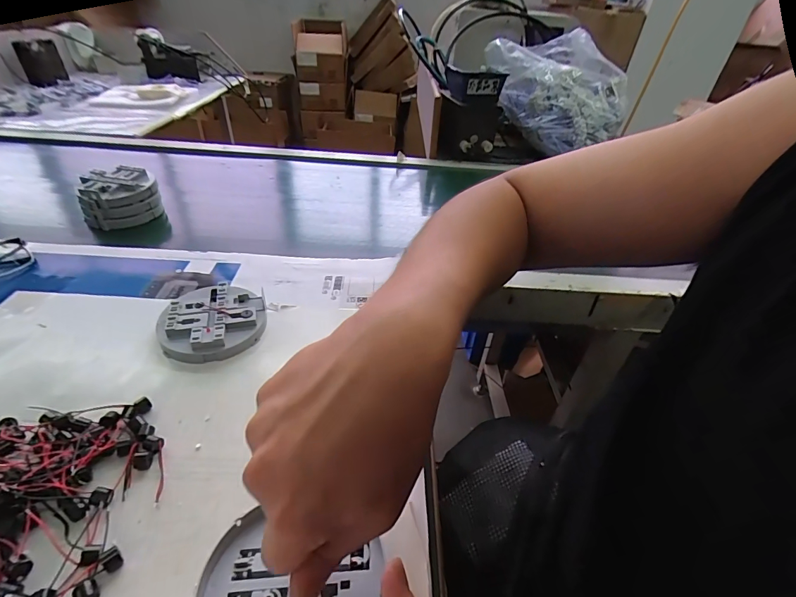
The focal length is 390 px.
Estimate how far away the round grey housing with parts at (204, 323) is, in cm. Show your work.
Edge pixels: (156, 336), (266, 311)
True size ≈ 11.8 cm
Size in the image = sqrt((266 - 156)^2 + (336 - 311)^2) = 113 px
Distance = focal length * true size / size in the image = 390 * 11.8 / 113 = 40.7 cm
